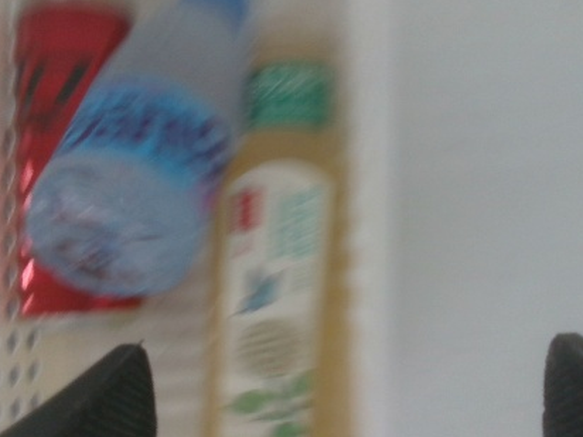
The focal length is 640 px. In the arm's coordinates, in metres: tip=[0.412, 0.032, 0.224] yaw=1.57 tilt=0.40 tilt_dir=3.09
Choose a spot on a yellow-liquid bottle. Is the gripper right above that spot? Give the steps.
Yellow-liquid bottle: pixel (272, 294)
Spot straight below the gripper: (331, 298)
Error right in the picture ≈ -0.027 m
Error up in the picture ≈ 0.007 m
Picture right, in the arm's axes = (cos(yaw), sin(yaw)) = (cos(1.57), sin(1.57)) = (0.001, 1.000)
Picture up, in the arm's axes = (-sin(yaw), cos(yaw)) = (-1.000, 0.001)
Move = error right · picture right + error up · picture up = -0.027 · (0.001, 1.000) + 0.007 · (-1.000, 0.001) = (-0.007, -0.027) m
Goal = tip + move = (0.412, 0.032) + (-0.007, -0.027) = (0.405, 0.005) m
Distance to move = √((-0.007)² + (-0.027)²) = 0.028 m
Lined up (within 0.02 m)? 0.028 ≥ 0.02, so no
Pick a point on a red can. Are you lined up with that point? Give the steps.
Red can: pixel (61, 96)
Spot straight below the gripper: (331, 298)
Error right in the picture ≈ -0.119 m
Error up in the picture ≈ 0.099 m
Picture right, in the arm's axes = (cos(yaw), sin(yaw)) = (cos(1.57), sin(1.57)) = (0.001, 1.000)
Picture up, in the arm's axes = (-sin(yaw), cos(yaw)) = (-1.000, 0.001)
Move = error right · picture right + error up · picture up = -0.119 · (0.001, 1.000) + 0.099 · (-1.000, 0.001) = (-0.099, -0.119) m
Goal = tip + move = (0.412, 0.032) + (-0.099, -0.119) = (0.313, -0.087) m
Distance to move = √((-0.099)² + (-0.119)²) = 0.155 m
Lined up (within 0.02 m)? 0.155 ≥ 0.02, so no
